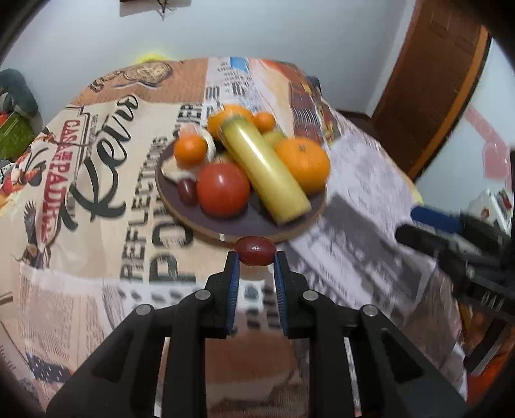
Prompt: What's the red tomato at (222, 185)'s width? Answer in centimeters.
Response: 4.5 centimetres

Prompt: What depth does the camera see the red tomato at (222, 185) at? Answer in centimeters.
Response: 15.7 centimetres

